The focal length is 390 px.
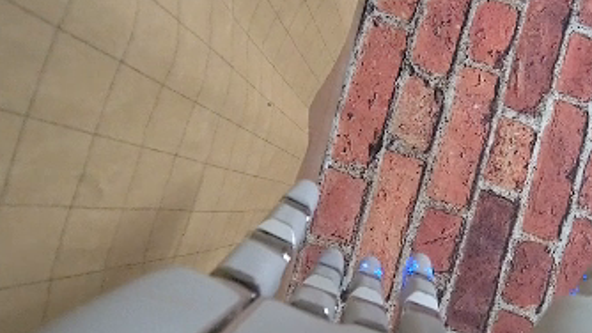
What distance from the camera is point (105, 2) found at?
15.8 centimetres

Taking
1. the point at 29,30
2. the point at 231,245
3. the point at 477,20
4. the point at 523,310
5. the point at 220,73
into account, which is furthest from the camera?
the point at 477,20

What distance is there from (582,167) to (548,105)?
3.67 inches

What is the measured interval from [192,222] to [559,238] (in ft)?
1.517

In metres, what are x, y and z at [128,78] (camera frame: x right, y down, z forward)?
(-0.058, -0.028, 0.175)

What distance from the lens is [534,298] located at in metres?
0.450

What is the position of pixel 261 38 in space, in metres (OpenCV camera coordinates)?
(-0.017, -0.074, 0.281)

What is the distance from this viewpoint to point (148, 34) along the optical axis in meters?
0.180

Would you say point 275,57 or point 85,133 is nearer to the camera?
point 85,133

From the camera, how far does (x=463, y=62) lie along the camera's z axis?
1.736 feet

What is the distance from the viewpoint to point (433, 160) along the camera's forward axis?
1.682 feet

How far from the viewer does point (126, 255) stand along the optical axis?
0.644 ft

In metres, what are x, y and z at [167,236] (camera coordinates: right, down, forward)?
(-0.062, 0.035, 0.223)

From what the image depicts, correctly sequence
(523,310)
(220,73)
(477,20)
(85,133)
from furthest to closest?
(477,20) → (523,310) → (220,73) → (85,133)

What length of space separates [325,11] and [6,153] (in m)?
0.258

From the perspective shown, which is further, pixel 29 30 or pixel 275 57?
pixel 275 57

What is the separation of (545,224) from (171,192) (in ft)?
1.527

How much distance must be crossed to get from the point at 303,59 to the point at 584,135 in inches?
15.83

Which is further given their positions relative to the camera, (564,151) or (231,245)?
(564,151)

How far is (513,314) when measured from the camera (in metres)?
0.452

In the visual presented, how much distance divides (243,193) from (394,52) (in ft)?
1.118

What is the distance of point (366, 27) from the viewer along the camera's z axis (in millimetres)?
565

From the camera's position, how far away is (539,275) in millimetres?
454
